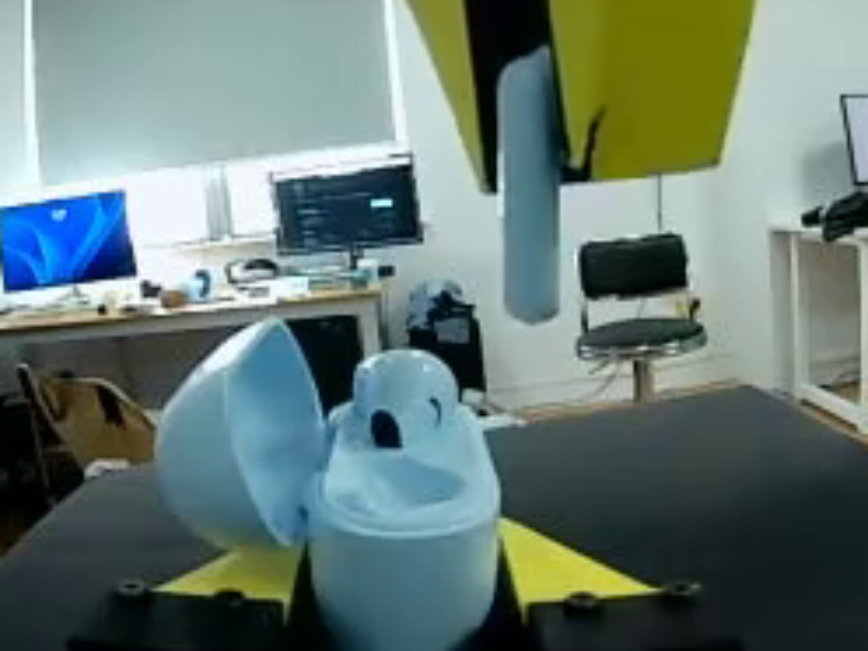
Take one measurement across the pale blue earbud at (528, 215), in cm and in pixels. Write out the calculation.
True span ≈ 3.2 cm
Endpoints: (528, 50), (528, 323)
Span in the image = 323 − 50 = 273 px
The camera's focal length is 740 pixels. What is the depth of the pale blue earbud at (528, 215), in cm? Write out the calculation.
Depth = focal length × true span ÷ span in the image = 740 × 3.2 ÷ 273 = 8.7 cm
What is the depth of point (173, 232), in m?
2.864
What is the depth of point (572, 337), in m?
2.788
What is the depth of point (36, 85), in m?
2.852
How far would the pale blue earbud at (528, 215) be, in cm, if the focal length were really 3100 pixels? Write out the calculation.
Depth = focal length × true span ÷ span in the image = 3100 × 3.2 ÷ 273 = 36.3 cm
